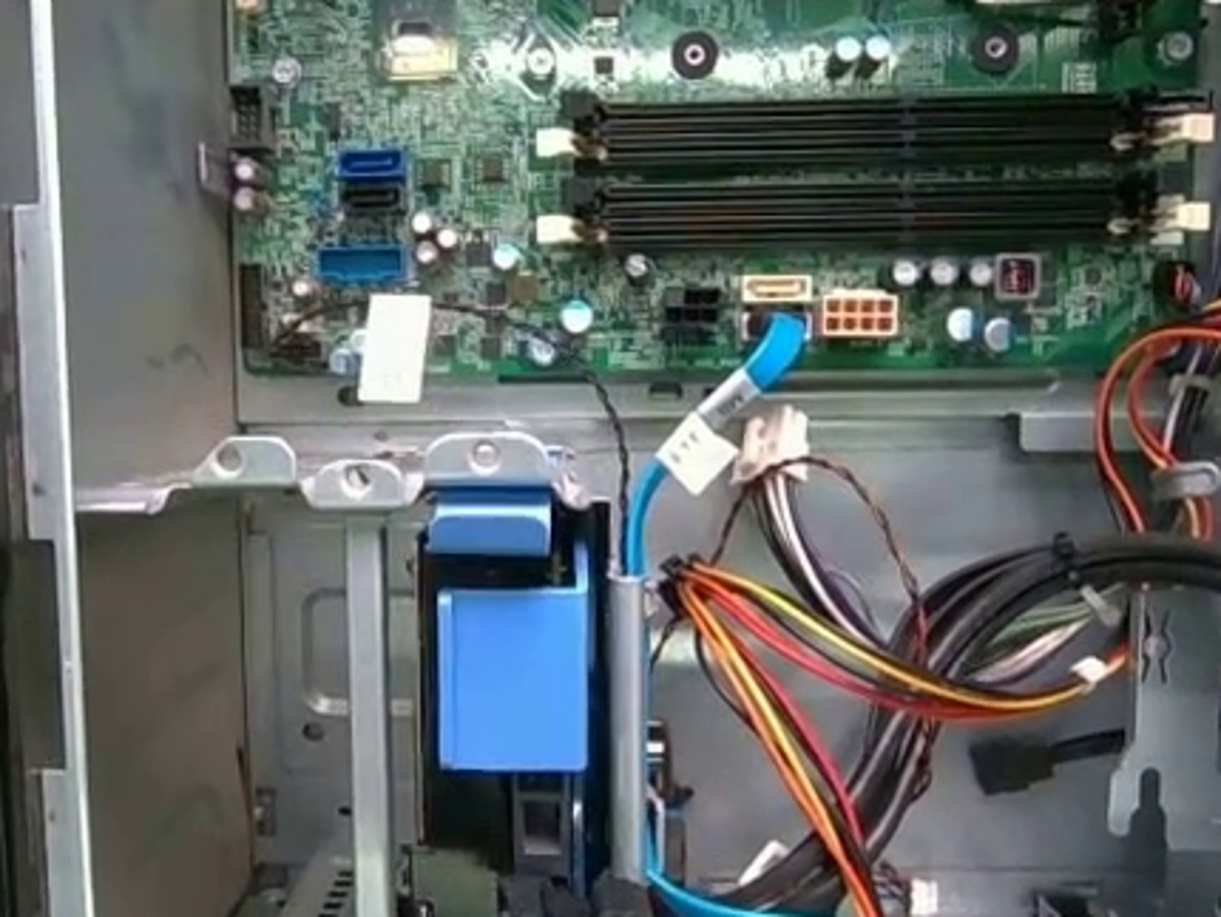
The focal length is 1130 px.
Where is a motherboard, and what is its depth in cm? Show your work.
Position in the image: (628, 80)
Edges: (234, 88), (1194, 88)
Size in pixels = 1194 - 234 = 960 px
True size ≈ 24.0 cm
Distance from the camera = focal length × true size / size in pixels = 1130 × 24.0 / 960 = 28.2 cm
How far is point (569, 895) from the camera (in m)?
0.160
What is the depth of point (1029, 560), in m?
0.256
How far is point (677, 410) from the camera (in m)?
0.301
